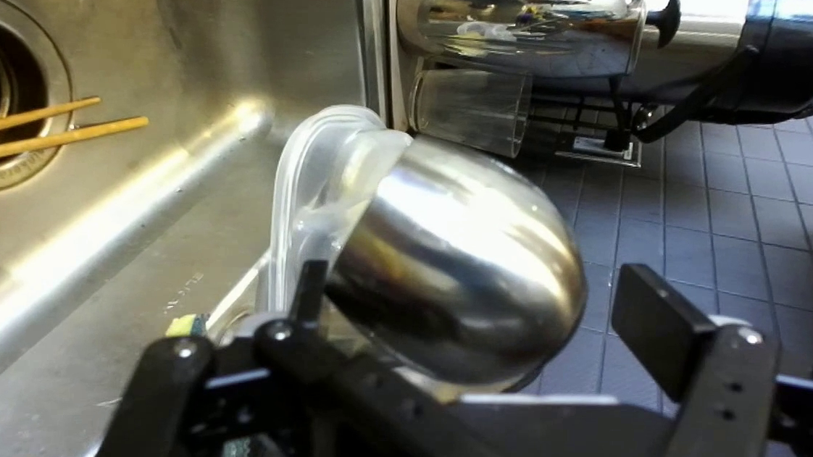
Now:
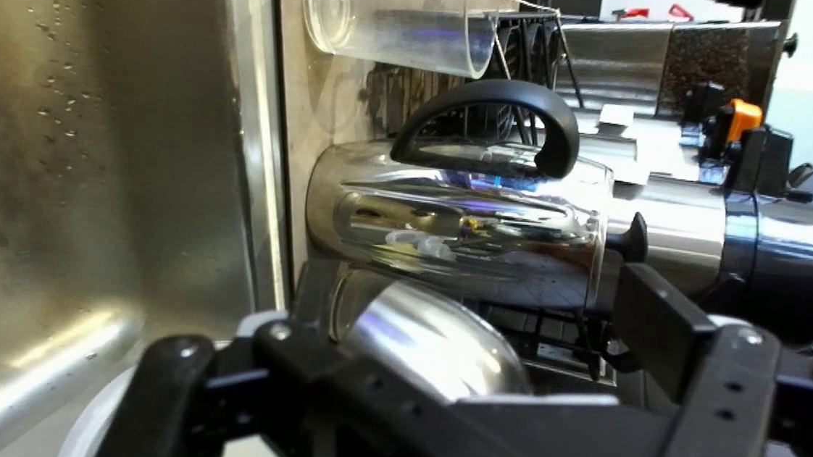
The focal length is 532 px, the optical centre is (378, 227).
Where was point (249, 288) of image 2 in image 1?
[361, 76]
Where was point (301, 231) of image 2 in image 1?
[394, 29]
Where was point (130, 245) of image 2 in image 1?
[261, 50]
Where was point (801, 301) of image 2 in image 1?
[802, 67]
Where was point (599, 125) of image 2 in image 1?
out of view
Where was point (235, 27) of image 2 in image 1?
out of view
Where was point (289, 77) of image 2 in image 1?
out of view
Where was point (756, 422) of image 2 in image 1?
on the gripper
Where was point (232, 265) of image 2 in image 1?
[348, 57]
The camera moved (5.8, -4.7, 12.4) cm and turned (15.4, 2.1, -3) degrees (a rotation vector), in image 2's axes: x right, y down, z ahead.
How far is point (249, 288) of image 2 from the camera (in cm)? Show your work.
Match in image 1: (361, 76)
Lens distortion: small
With the camera's turn undone = (361, 76) rotated by (-15.4, -2.1, 3) degrees = (346, 222)
Disparity in x = 346 - 249 = 97 px
Pixels from centre = 346 - 378 = -32 px
Depth = (focal length · move right - pixels from centre · move ahead) / disparity = (532 · 5.8 - (-32) · 12.4) / 97 = (3085.6 - (-396.8)) / 97 = 3482.4 / 97 = 35.9 cm
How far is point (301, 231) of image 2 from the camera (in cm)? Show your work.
Match in image 1: (394, 29)
Lens distortion: small
With the camera's turn undone = (394, 29) rotated by (-15.4, -2.1, 3) degrees = (380, 181)
Disparity in x = 380 - 301 = 79 px
Pixels from centre = 380 - 378 = 2 px
Depth = (focal length · move right - pixels from centre · move ahead) / disparity = (532 · 5.8 - 2 · 12.4) / 79 = (3085.6 - 24.8) / 79 = 3060.8 / 79 = 38.7 cm
